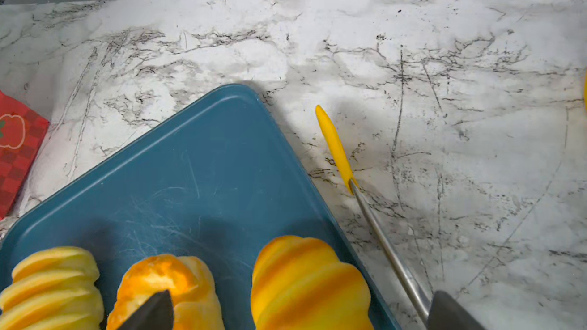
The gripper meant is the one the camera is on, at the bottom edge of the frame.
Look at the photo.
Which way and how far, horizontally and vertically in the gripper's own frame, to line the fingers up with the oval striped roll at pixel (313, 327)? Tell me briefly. The gripper should go 0.6 centimetres right and 5.2 centimetres down.
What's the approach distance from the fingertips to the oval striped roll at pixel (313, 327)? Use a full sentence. The along-axis distance from the fingertips to the oval striped roll at pixel (313, 327) works out to 3.0 centimetres.
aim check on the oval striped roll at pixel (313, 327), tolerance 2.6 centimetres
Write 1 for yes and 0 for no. 0
